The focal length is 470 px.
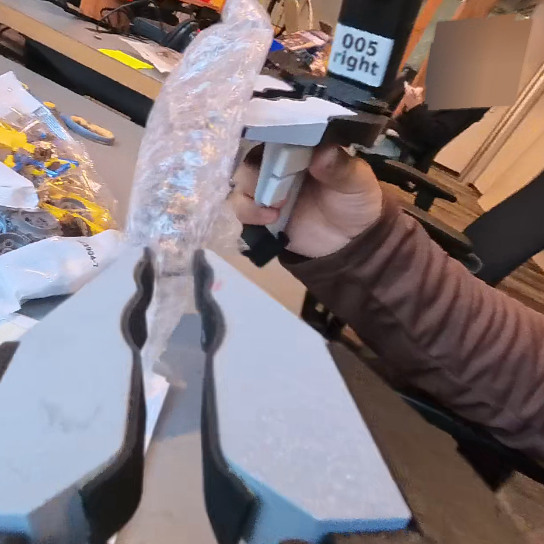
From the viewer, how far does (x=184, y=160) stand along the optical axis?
14.1 cm

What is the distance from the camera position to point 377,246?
37.0 centimetres

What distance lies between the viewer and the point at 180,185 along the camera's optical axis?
0.138m

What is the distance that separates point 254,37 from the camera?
0.163 metres

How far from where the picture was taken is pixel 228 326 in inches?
3.90

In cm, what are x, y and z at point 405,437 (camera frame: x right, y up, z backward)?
(2.0, -2.7, -8.0)

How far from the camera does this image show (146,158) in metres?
0.142

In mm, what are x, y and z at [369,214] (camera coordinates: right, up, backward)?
(63, 40, -355)

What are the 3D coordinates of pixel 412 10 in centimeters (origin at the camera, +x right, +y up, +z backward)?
(7.6, 15.2, -30.5)

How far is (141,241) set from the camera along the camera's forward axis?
137mm

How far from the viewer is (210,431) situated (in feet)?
0.244

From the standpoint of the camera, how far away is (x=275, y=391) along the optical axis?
8.4cm
